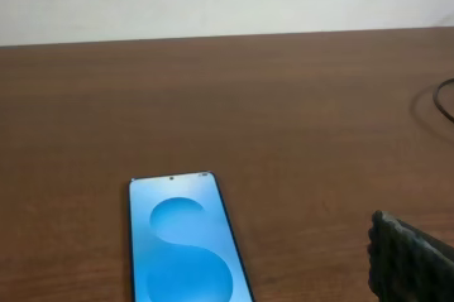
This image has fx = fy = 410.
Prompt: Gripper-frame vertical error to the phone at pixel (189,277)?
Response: 156 mm down

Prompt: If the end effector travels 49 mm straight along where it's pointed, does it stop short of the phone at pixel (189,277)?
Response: yes

